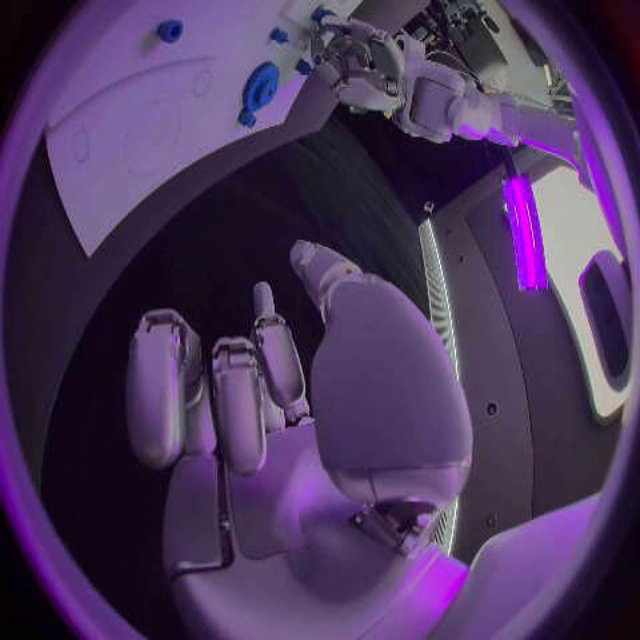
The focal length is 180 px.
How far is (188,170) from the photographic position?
170 mm

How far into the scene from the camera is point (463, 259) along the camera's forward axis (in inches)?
63.14

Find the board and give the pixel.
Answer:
(122, 132)

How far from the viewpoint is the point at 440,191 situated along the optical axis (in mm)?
2177

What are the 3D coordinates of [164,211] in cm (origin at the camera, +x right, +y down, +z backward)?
(-20.3, -11.8, -17.4)

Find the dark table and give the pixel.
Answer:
(228,240)

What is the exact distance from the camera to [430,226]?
92.65 inches

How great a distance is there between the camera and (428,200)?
2358 millimetres

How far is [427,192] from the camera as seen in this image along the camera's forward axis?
2282mm

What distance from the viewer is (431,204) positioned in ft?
7.793

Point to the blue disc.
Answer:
[260, 87]

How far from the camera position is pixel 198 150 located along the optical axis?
0.159 meters
